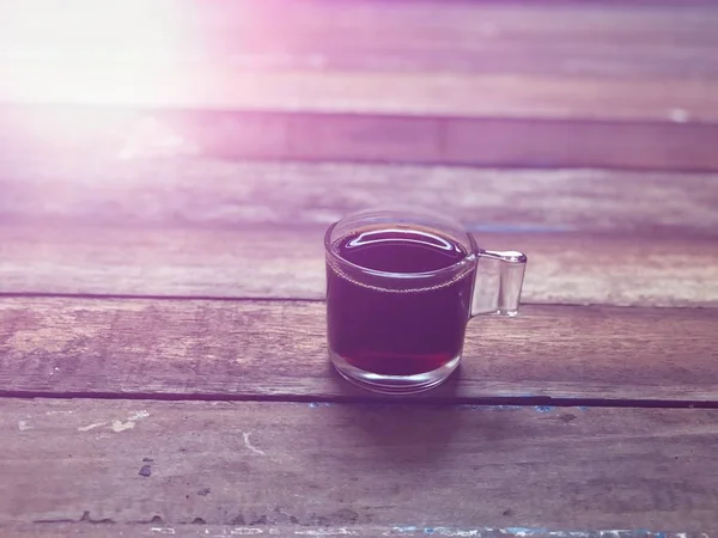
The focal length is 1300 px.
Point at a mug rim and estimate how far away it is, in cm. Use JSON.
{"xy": [400, 274], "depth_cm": 60.8}
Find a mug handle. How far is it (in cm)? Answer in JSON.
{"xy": [498, 282], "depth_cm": 65.7}
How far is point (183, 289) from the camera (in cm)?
71.7
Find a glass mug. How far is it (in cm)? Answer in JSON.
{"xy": [408, 297], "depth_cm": 61.4}
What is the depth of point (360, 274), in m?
0.614
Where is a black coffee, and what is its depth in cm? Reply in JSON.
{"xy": [395, 312], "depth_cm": 61.6}
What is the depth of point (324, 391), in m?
0.632
